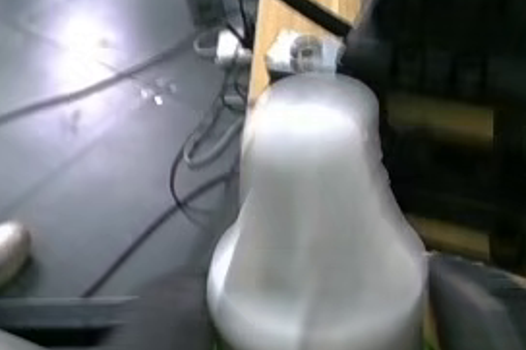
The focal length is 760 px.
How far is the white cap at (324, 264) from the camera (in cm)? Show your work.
Real size ≈ 2.4 cm
Opposite edges: (214, 260), (427, 268)
Size in the image = √((427 − 214)² + (268 − 260)²) = 213 px
Distance = focal length × real size ÷ size in the image = 760 × 2.4 ÷ 213 = 8.6 cm
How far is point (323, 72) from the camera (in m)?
0.14
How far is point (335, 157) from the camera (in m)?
0.08
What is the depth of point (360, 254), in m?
0.08
